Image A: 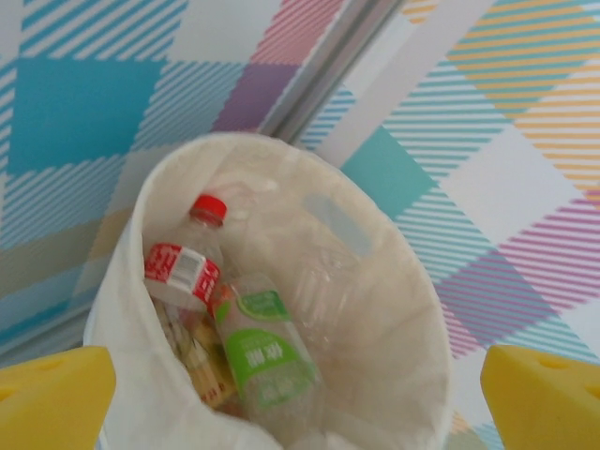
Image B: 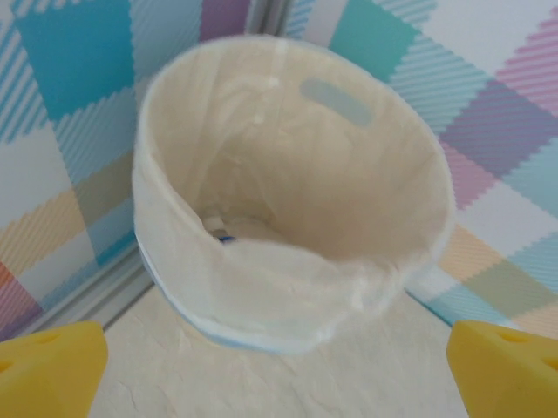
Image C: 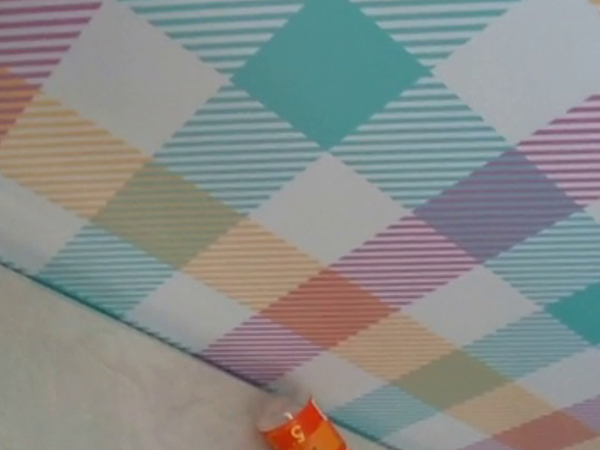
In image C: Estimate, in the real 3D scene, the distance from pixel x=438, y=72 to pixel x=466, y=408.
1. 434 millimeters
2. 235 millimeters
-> 1.
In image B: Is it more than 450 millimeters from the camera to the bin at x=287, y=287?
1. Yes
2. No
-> 2.
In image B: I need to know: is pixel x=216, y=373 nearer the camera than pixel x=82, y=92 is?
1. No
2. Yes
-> 1.
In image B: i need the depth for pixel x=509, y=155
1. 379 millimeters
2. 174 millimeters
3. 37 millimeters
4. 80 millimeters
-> 1.
